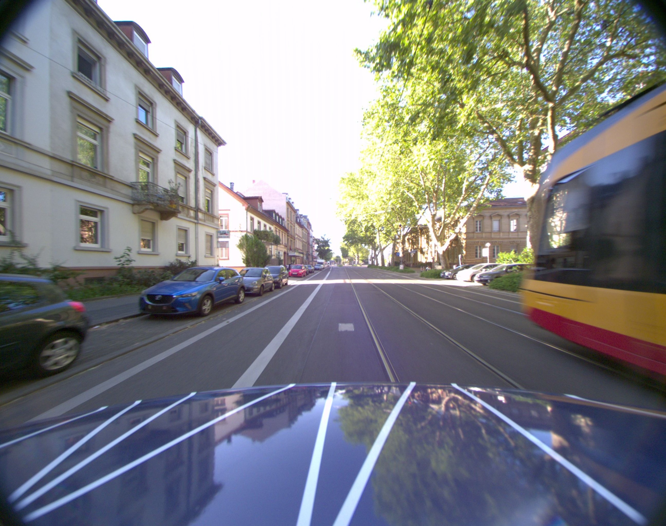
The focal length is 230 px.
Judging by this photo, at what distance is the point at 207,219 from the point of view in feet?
60.9

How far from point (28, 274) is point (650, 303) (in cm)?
1349

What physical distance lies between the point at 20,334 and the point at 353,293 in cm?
1084

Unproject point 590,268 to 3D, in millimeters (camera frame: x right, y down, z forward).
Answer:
(3451, 41, 3155)

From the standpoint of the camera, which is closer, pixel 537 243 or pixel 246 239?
pixel 537 243

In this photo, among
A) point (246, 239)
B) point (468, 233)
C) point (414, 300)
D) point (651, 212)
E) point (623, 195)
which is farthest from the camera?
point (468, 233)

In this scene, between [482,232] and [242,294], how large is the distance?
40359 mm

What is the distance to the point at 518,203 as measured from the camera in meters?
38.3

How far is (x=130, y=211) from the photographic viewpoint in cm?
1179

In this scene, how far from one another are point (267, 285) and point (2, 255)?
29.5ft

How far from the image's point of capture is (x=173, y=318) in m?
6.42

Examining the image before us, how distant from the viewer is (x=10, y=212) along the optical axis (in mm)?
7534

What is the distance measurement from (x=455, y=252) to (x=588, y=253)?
43.9 metres

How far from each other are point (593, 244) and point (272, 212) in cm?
3986

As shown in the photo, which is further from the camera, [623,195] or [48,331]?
[48,331]

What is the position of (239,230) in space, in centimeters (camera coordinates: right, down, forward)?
(-1081, -404, 2666)

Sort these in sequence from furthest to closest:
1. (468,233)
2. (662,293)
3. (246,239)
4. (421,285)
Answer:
(468,233), (246,239), (421,285), (662,293)

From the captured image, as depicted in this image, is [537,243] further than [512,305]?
Yes

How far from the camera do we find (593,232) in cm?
314

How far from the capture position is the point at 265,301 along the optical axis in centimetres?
1109

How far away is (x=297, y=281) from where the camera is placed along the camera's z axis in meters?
23.0

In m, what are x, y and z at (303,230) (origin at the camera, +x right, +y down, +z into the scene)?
(-9.29, -10.45, 70.25)

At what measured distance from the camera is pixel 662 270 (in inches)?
91.9
